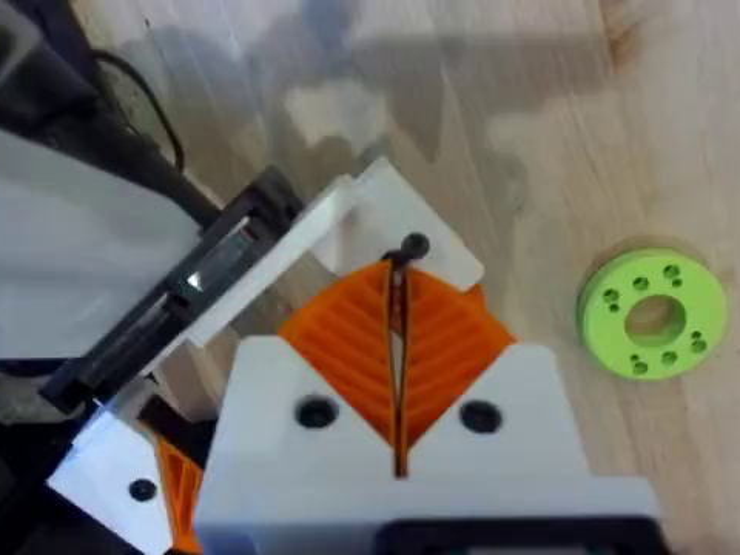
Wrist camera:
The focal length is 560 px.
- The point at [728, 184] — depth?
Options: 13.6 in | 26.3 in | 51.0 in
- 13.6 in
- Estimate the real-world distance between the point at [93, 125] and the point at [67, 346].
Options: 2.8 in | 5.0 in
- 2.8 in
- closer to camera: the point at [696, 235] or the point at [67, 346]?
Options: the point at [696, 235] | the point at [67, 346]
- the point at [67, 346]
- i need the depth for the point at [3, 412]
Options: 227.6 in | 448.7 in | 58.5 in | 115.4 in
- 58.5 in
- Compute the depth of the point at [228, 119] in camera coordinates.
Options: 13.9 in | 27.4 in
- 13.9 in
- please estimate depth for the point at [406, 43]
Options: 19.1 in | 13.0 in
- 13.0 in
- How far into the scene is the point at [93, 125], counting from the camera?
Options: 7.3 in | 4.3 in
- 7.3 in
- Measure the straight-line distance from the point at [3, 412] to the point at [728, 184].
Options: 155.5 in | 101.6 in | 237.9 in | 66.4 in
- 66.4 in
